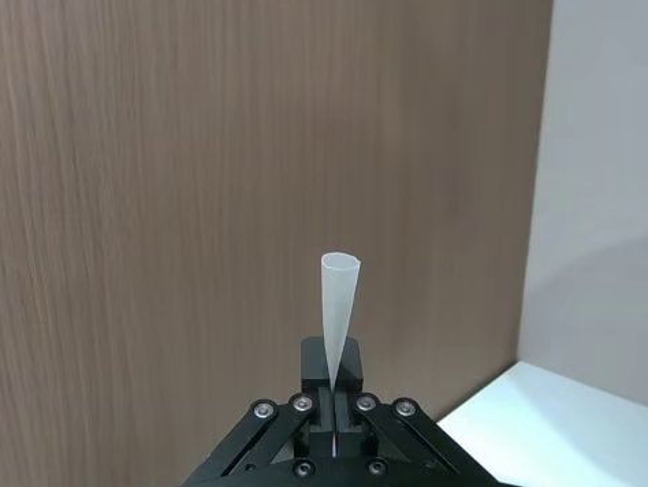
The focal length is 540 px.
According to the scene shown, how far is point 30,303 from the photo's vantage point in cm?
27.9

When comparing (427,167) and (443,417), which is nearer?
(427,167)

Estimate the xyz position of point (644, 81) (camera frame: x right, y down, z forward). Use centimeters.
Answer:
(34.9, -17.6, 58.8)

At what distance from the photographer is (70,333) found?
29.9cm

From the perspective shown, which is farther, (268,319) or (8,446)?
(268,319)

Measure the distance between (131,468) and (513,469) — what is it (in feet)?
1.326

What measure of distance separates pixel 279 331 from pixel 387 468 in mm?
288

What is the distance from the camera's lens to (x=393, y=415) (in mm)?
154

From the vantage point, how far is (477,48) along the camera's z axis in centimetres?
53.2

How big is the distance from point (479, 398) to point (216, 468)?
0.613 meters

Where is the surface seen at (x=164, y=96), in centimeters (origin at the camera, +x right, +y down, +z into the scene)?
(-9.3, -8.5, 30.9)

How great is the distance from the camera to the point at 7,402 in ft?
0.922

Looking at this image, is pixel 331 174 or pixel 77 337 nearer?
pixel 77 337

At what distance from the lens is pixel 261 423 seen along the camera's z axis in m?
0.152

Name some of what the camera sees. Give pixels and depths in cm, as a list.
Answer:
- short top stub (339, 301): 15.4 cm

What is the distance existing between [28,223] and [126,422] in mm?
143

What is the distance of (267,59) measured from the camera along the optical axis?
35.5 cm

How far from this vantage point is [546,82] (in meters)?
0.654
